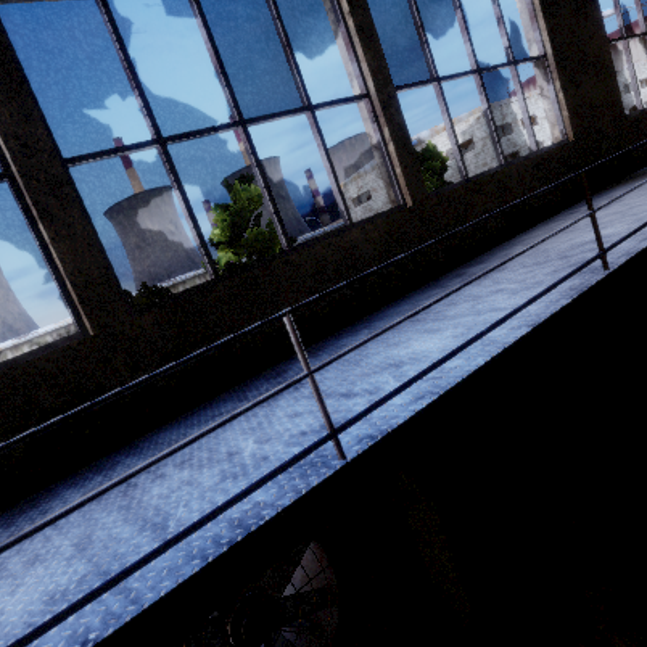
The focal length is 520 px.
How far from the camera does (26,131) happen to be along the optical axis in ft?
12.5

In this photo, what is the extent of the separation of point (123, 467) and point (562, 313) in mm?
2923

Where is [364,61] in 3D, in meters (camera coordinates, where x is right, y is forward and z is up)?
(0.40, 6.31, 2.85)

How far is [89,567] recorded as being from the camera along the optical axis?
191cm

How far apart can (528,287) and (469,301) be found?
46 centimetres

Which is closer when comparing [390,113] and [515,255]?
[515,255]

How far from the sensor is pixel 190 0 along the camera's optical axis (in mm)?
5065

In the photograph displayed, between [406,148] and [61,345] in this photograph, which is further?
[406,148]

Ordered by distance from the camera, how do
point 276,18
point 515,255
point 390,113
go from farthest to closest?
point 390,113 → point 276,18 → point 515,255

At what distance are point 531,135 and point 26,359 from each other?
25.4ft

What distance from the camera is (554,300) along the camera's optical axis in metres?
3.51

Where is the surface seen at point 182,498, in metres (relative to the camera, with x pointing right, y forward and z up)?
(-0.68, 2.33, -0.85)

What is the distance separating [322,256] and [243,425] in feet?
8.83

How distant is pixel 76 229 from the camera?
12.9 feet

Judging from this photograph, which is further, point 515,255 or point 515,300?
point 515,300

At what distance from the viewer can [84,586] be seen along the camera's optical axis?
5.77ft

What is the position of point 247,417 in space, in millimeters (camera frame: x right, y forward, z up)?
(-522, 3387, -647)

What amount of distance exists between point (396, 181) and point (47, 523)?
5.80 m

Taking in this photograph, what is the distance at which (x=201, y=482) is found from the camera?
8.06 feet

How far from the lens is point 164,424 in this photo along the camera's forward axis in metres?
4.14

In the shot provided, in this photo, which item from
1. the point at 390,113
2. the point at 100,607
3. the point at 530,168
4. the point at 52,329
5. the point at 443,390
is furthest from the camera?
the point at 52,329

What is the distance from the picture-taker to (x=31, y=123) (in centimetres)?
386

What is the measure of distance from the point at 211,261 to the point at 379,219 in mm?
2195
